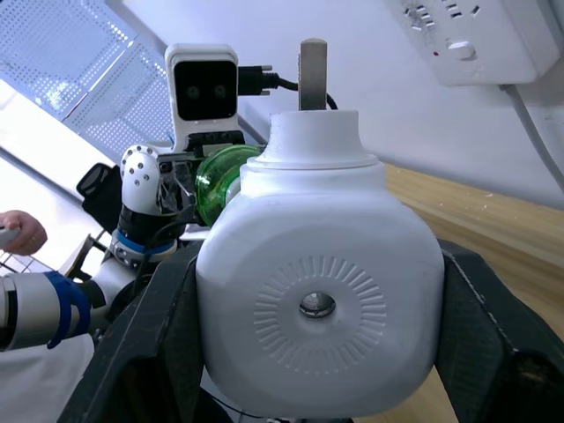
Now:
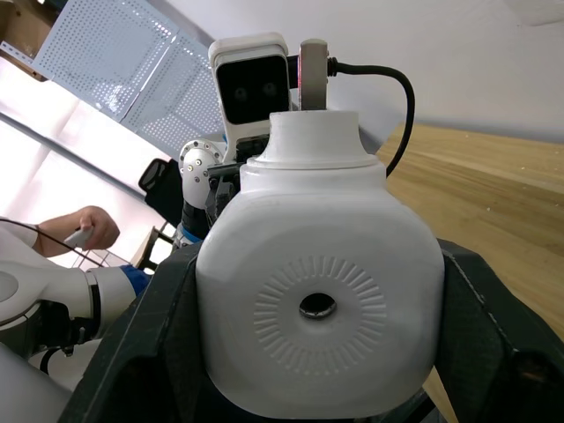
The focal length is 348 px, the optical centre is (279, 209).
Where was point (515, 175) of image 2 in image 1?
[435, 210]
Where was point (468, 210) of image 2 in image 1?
hidden
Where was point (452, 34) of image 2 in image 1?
[388, 81]
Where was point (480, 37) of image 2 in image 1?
[410, 87]
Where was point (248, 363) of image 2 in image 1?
moved
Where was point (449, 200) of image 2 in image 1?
hidden
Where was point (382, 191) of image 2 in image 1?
on the gripper
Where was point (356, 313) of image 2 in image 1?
moved
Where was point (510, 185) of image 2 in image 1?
[431, 219]
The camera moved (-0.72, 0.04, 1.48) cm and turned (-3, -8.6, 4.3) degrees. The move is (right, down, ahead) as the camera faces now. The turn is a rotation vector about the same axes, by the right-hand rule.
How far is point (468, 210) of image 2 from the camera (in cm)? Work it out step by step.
Same point in image 1: hidden, so can't triangulate
Depth: about 41.7 cm
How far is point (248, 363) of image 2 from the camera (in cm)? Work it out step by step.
Same point in image 1: it moved, so can't triangulate
Depth: about 8.0 cm
